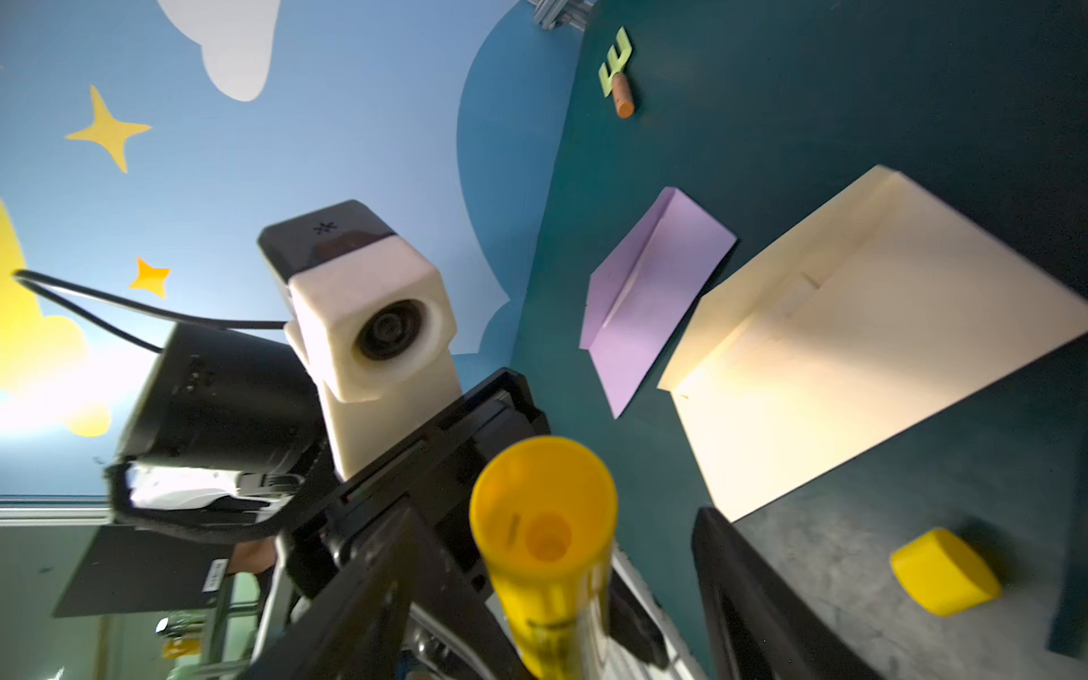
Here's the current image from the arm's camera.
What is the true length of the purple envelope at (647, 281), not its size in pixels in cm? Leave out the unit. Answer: 21.2
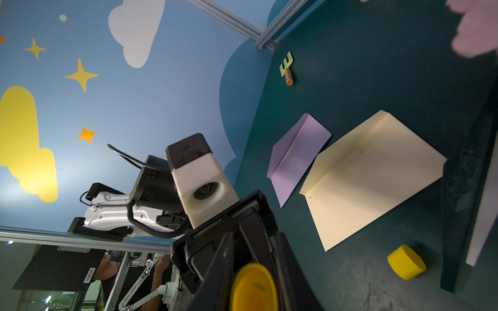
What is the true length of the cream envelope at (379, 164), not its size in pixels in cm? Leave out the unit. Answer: 21.4
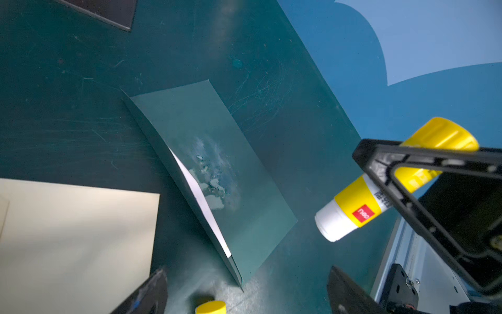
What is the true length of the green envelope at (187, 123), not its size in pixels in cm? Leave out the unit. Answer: 21.6
